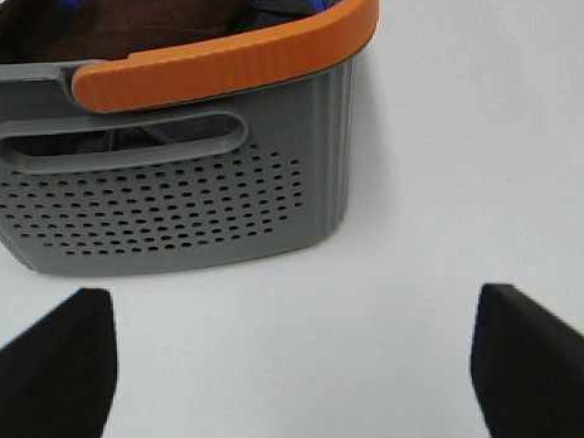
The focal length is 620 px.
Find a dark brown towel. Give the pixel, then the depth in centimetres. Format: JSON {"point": [150, 1], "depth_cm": 39.5}
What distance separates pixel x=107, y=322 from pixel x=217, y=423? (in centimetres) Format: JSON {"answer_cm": 26.3}
